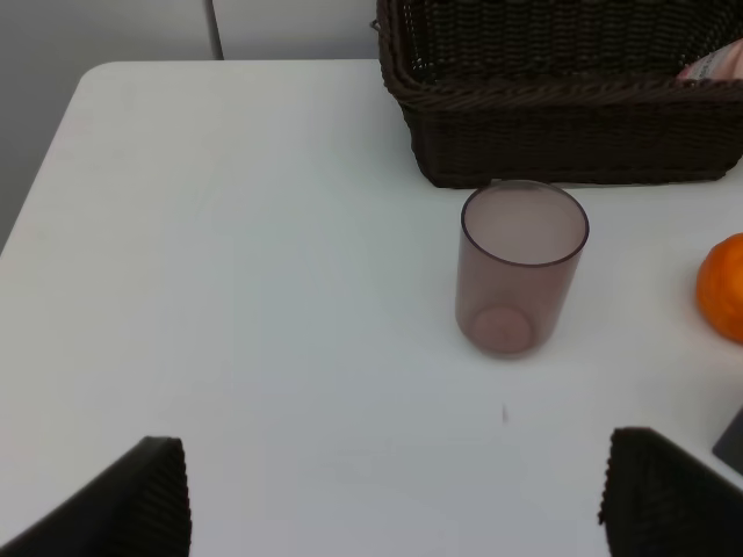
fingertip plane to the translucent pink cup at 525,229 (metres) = 0.285
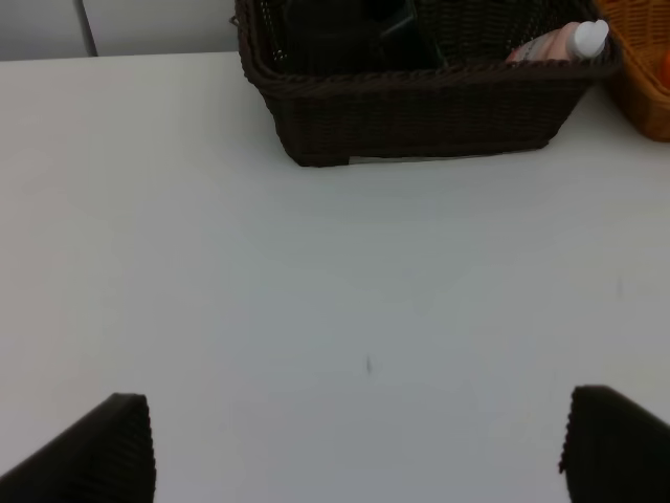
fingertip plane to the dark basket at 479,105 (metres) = 0.399
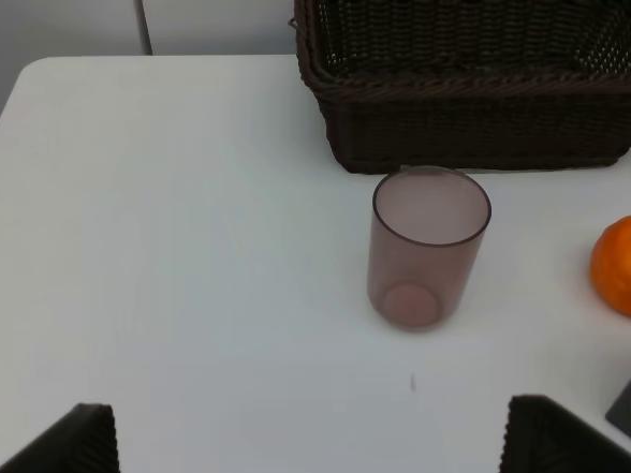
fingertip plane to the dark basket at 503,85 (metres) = 0.361
